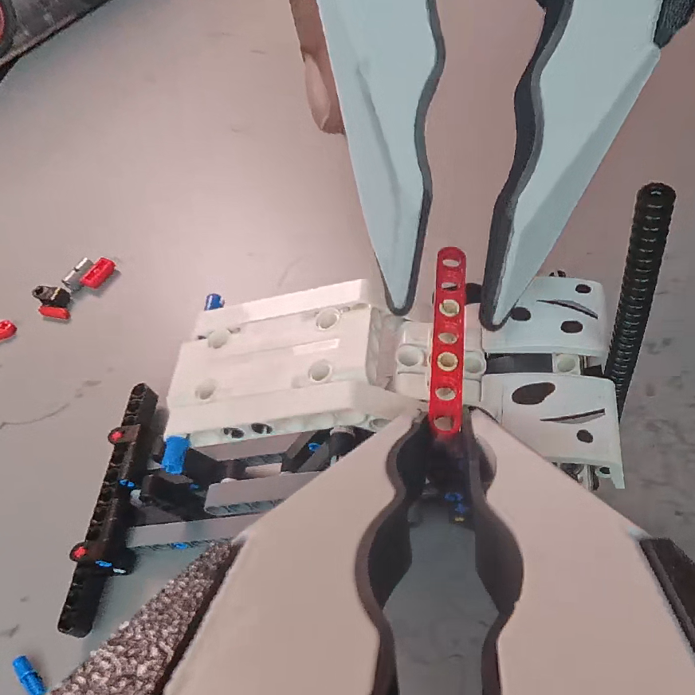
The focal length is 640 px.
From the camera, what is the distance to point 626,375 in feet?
0.516

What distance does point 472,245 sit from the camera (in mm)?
299

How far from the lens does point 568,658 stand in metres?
0.068

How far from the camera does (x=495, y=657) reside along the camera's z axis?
7.0 cm

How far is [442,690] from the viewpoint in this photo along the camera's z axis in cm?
18.0

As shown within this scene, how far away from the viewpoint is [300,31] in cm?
17.2

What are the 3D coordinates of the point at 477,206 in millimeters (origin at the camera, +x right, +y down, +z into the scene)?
(64, -61, 313)

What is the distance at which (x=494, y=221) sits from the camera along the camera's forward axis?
0.150m

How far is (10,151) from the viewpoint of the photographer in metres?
0.457

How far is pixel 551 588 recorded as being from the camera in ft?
0.261
